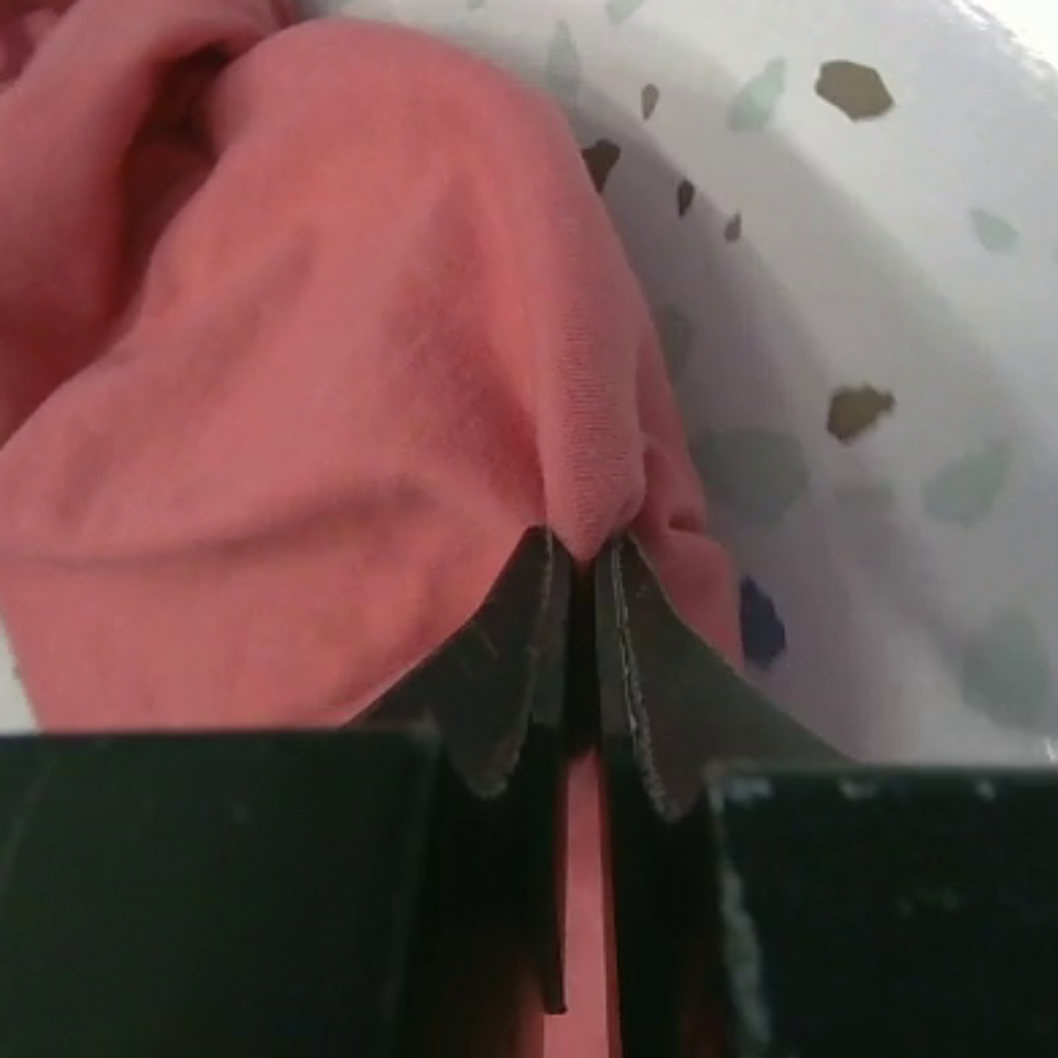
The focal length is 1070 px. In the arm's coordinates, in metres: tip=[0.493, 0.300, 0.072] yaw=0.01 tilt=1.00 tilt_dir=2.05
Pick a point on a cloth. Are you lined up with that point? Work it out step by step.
Cloth: pixel (263, 320)
Spot straight below the gripper: (693, 531)
Error right in the picture ≈ -0.084 m
Error up in the picture ≈ 0.037 m
Picture right, in the arm's axes = (cos(yaw), sin(yaw)) = (cos(0.01), sin(0.01)) = (1.000, 0.010)
Picture up, in the arm's axes = (-sin(yaw), cos(yaw)) = (-0.010, 1.000)
Move = error right × picture right + error up × picture up = -0.084 × (1.000, 0.010) + 0.037 × (-0.010, 1.000) = (-0.084, 0.036) m
Target = tip + move = (0.493, 0.300) + (-0.084, 0.036) = (0.409, 0.336) m
Length of the move = √((-0.084)² + 0.036²) = 0.091 m
Lined up (within 0.02 m)? 0.091 ≥ 0.02, so no
